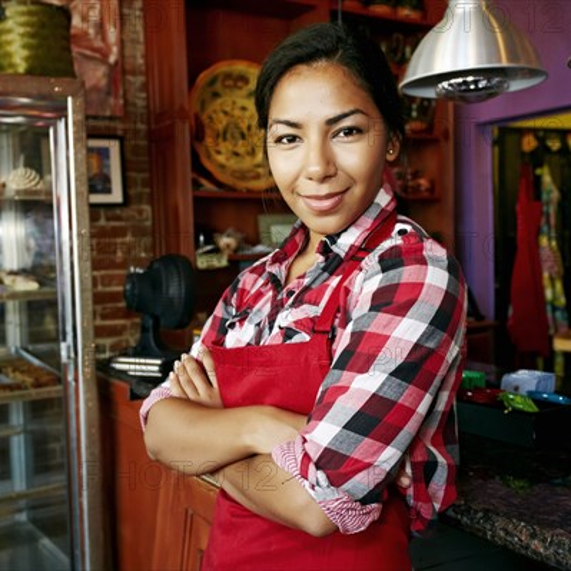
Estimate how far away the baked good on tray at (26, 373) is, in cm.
288.6
